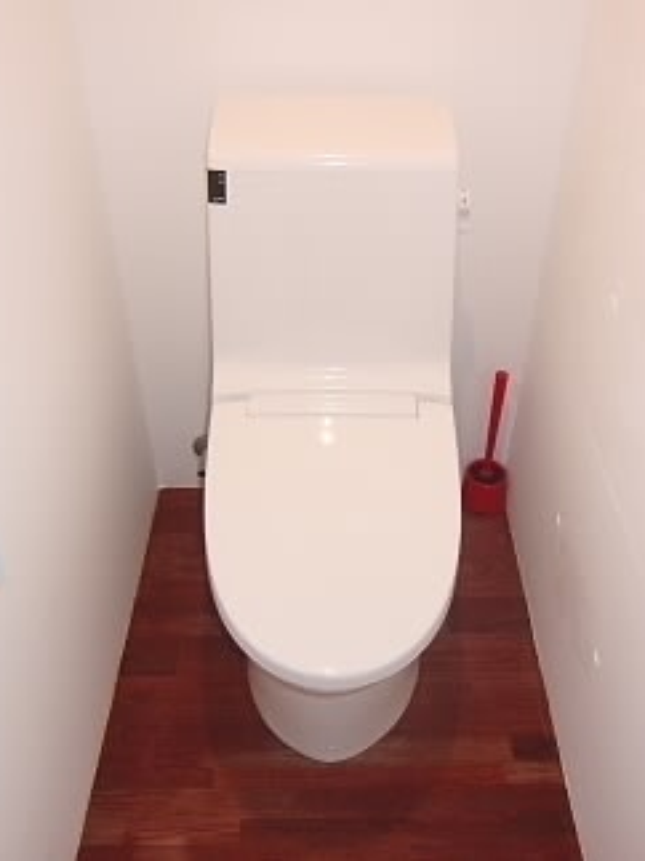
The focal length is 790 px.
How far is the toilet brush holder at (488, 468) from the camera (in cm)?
174.7
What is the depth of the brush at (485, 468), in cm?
174.7
